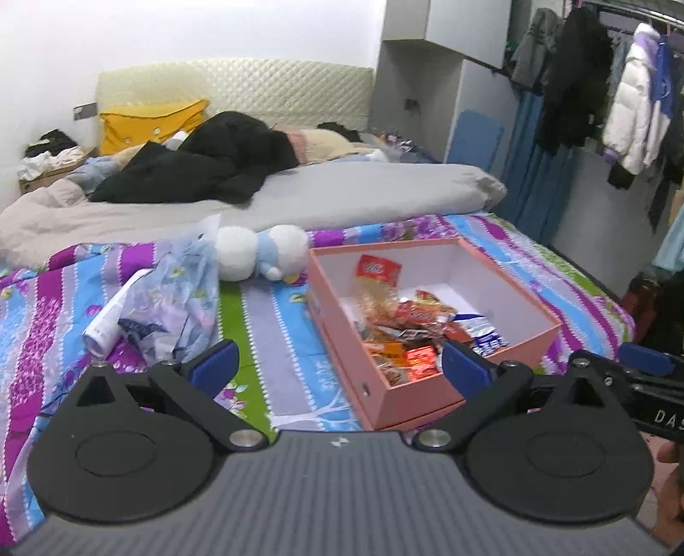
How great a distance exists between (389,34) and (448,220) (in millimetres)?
1598

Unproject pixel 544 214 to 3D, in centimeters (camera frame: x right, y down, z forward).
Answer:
(160.8, -42.6, 215.7)

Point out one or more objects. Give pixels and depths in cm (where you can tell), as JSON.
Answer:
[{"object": "white tube", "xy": [112, 321], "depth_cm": 41.8}, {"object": "clear blue-printed plastic bag", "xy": [172, 309]}, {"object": "grey duvet", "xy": [300, 197], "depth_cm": 89.0}, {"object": "pink cardboard box", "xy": [355, 343], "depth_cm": 37.8}]

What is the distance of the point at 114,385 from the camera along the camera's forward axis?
70 millimetres

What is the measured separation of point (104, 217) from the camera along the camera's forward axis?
64.7 centimetres

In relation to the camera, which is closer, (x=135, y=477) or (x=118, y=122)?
(x=135, y=477)

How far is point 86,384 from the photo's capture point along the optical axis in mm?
67

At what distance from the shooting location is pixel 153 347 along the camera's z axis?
1.255 ft

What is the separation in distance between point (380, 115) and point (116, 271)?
2.096 meters

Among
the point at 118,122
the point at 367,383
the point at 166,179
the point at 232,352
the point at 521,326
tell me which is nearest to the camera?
the point at 232,352

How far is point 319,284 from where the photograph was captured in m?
0.500

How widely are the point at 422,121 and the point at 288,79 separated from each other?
103.5 cm

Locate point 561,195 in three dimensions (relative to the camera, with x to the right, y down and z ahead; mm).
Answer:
(1710, -563, 2019)

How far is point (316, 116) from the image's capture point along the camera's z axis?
6.314ft

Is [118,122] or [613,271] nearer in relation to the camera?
[118,122]

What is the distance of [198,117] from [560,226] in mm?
2709

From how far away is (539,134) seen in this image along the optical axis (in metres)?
1.331

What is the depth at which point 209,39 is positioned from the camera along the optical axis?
144.1 cm
